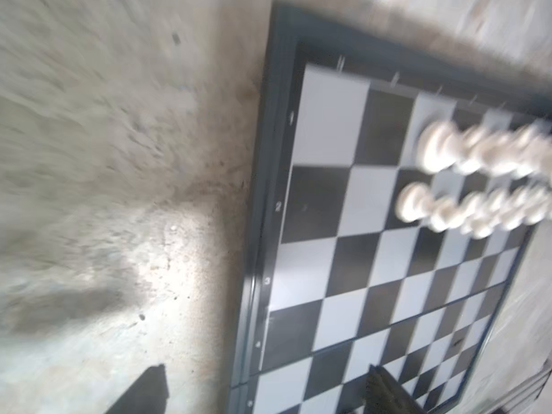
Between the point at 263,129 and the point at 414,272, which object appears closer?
the point at 263,129

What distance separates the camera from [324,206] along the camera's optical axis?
11.5cm

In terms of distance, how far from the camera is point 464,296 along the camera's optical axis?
213 millimetres

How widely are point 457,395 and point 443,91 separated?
10.96 inches

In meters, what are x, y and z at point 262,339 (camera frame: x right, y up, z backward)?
(-0.006, -0.049, -0.120)

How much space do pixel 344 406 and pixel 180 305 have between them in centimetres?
11.9

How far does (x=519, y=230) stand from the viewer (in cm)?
22.6

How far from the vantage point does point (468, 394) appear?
0.383 m

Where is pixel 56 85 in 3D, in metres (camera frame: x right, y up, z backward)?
(-0.058, 0.030, -0.078)

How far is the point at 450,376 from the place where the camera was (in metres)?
0.257

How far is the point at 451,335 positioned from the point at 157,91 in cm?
24.2

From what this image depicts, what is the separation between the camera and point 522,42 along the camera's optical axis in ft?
0.606

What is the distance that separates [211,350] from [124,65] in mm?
112

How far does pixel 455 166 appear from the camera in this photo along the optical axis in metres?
0.150

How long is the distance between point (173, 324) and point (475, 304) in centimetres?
22.0

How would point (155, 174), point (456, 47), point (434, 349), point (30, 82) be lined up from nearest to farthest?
point (30, 82)
point (155, 174)
point (456, 47)
point (434, 349)

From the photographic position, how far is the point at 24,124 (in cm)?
7.7

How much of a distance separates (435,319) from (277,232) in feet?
0.496

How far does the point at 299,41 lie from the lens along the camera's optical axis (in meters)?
0.086

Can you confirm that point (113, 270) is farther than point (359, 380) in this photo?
No

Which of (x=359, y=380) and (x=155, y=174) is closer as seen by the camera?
(x=155, y=174)

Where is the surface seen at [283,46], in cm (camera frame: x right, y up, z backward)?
(0.2, 4.1, -8.4)

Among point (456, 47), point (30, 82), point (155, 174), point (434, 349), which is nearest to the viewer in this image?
point (30, 82)
